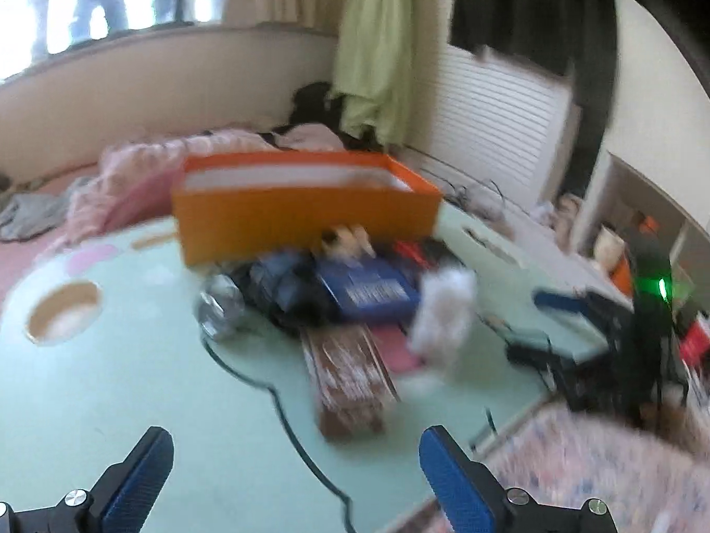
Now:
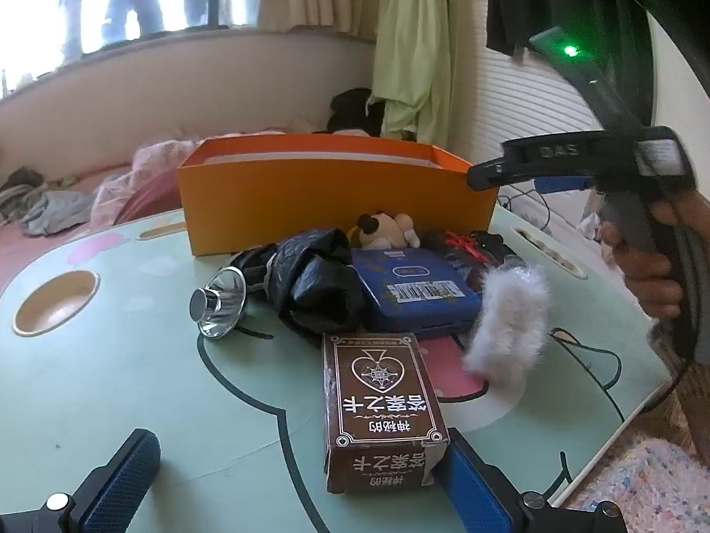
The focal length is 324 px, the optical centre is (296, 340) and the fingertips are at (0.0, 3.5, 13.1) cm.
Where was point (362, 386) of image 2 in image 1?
[336, 367]
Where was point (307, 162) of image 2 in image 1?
[283, 188]
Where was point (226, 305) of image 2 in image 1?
[226, 312]
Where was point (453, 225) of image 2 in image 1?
[402, 235]
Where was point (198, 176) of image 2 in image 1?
[191, 202]
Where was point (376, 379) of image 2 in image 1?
[345, 362]
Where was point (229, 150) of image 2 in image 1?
[207, 166]
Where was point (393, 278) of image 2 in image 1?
[352, 284]
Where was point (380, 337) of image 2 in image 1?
[344, 332]
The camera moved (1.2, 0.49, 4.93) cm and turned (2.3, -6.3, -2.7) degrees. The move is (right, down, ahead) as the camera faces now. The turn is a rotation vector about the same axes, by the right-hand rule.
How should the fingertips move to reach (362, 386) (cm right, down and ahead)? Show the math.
Match in image 1: (336, 367)
Lens distortion: small
Corrected for the turn = (336, 367) rotated by (-2.3, 6.3, 2.7) degrees = (371, 384)
Shift in x = 371 − 362 = 9 px, too small to triangulate
Depth by eye ≈ 10.9 cm
Right of the camera = (x − centre x) × depth / focal length = (362 − 296) × 10.9 / 324 = 2.2 cm
Down from the camera = (y − centre y) × depth / focal length = (386 − 340) × 10.9 / 324 = 1.5 cm
From the fingertips = (right, down, depth) − fingertips = (2.2, 1.5, 10.9) − (0.0, 3.5, 13.1) = (2.2, -2.0, -2.2) cm
If I closed now, would that point be between the fingertips? no
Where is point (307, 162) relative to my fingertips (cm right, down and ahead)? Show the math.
Match in image 1: (283, 188)
Lens distortion: too large to triangulate
Depth by eye ≈ 18.1 cm
Right of the camera ≈ 0.7 cm
Down from the camera ≈ -11.1 cm
From the fingertips = (right, down, depth) − fingertips = (0.7, -11.1, 18.1) − (0.0, 3.5, 13.1) = (0.7, -14.6, 5.0) cm
If I closed now, would that point be between the fingertips? no
